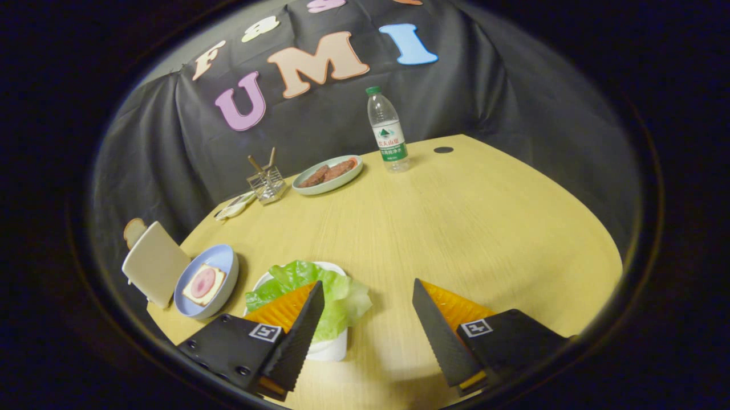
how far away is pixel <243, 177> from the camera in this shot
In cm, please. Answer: 85.4
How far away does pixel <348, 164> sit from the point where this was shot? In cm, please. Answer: 52.5
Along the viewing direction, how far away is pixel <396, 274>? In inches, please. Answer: 7.9
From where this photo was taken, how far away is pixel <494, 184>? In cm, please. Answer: 28.8
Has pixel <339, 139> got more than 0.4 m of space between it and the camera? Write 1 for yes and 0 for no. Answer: 1
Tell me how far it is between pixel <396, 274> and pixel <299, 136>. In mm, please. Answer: 812
